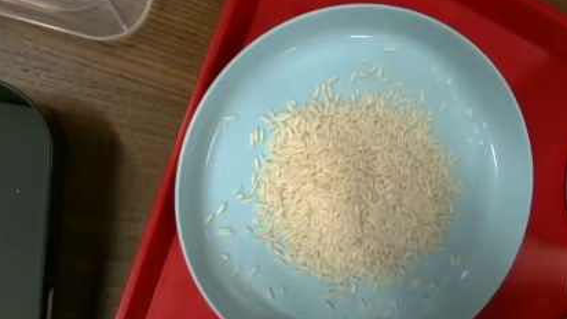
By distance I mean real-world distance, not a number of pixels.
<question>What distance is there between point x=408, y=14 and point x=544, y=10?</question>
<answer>Around 81 mm</answer>
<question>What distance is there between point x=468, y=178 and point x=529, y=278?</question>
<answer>Around 81 mm</answer>
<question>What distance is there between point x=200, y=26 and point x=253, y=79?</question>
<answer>Around 35 mm</answer>
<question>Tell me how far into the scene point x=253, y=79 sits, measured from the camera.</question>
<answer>Around 216 mm</answer>
